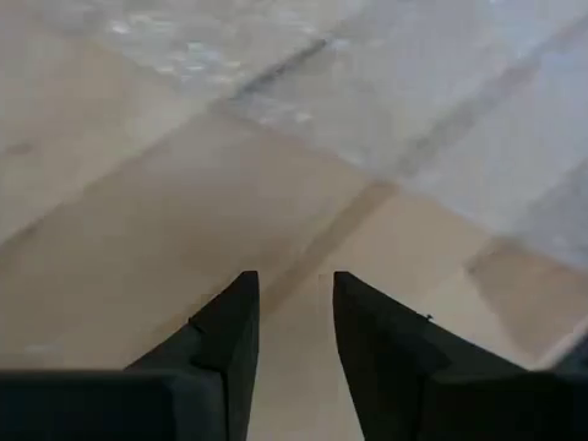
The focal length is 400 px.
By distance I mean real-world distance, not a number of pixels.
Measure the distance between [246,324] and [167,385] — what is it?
41 mm

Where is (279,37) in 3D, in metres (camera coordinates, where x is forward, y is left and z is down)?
(0.121, 0.005, -0.056)

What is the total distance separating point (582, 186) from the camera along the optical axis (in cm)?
15.2

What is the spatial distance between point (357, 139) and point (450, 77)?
40 millimetres

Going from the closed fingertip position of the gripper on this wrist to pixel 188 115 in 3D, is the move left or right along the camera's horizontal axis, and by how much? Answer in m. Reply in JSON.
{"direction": "left", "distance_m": 0.032}

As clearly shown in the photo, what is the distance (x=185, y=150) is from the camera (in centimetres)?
11.4

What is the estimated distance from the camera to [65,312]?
105 millimetres

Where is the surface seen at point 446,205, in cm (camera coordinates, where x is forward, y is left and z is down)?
(13.7, -5.1, -0.5)

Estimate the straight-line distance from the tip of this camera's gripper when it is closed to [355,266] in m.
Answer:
0.027

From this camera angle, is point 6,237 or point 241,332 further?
point 6,237

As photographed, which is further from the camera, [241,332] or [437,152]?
[437,152]

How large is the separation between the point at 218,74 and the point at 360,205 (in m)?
0.059

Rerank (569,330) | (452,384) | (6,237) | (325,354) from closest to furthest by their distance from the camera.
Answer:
(452,384) → (6,237) → (325,354) → (569,330)

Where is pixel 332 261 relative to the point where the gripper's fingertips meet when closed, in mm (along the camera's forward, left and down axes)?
(16, -11, -7)

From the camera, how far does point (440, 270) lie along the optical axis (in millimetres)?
137

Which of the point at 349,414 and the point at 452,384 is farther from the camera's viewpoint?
the point at 349,414

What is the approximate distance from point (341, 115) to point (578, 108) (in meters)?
0.092

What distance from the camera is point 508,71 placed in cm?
14.3

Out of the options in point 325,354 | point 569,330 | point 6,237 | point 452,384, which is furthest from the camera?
point 569,330

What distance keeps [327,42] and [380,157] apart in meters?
0.040

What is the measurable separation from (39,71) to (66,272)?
5.6 centimetres

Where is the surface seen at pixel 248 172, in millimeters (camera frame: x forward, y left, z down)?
(119, 14, -15)

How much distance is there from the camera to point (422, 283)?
0.443 feet

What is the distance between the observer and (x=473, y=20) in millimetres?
140

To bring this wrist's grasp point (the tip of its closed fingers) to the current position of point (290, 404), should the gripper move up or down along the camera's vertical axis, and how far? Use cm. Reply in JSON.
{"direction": "down", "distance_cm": 3.7}

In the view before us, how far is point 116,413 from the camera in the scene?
34 mm

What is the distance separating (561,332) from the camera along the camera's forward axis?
150 mm
